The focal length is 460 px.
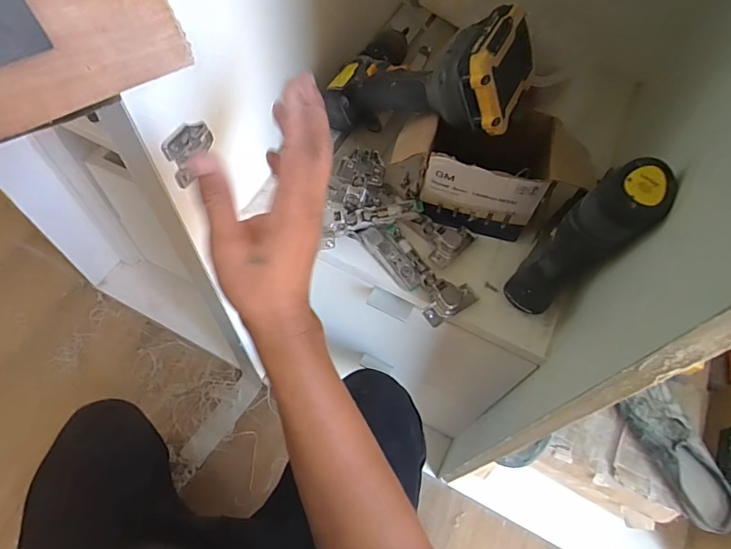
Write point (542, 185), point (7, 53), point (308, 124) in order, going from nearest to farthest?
point (7, 53), point (308, 124), point (542, 185)

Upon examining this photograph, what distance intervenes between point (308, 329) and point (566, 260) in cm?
24.8

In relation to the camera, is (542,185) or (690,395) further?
(690,395)

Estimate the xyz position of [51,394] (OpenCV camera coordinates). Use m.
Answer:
(-0.577, 0.221, 0.850)

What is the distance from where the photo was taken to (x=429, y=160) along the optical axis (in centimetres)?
46.2

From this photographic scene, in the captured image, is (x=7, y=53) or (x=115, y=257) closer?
(x=7, y=53)

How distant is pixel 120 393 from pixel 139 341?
105mm

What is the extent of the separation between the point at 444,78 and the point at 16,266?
101.8 centimetres

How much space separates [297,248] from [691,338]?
0.228 meters

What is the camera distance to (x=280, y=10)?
0.432 m

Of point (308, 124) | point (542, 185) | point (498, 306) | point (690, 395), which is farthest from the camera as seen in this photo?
point (690, 395)

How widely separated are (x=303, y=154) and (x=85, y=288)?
86.7 cm

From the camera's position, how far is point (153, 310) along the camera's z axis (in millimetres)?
954

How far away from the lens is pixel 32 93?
26.4 centimetres

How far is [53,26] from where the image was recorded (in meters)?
0.243

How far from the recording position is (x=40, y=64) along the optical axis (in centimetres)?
25.5

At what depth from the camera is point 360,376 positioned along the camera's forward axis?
0.652 m

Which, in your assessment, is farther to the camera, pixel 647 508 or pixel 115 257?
pixel 115 257

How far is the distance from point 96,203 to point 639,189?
832 mm

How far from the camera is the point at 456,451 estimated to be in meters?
0.814

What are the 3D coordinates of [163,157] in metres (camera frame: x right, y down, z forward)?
(-0.165, -0.095, 0.379)

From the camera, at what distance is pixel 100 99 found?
0.925 ft

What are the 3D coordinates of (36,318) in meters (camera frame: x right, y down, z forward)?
(-0.658, 0.088, 0.927)
